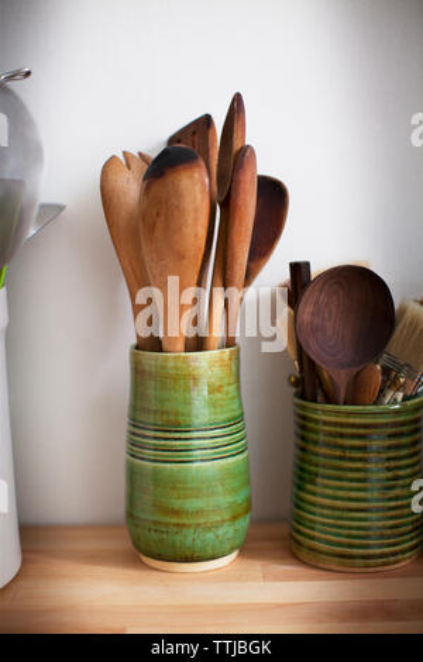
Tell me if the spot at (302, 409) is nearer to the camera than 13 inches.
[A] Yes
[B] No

[B]

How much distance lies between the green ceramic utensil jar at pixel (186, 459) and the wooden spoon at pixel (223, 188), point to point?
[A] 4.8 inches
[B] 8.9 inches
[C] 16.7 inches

[B]

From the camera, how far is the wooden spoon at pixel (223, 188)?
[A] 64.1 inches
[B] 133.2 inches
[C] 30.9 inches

[C]

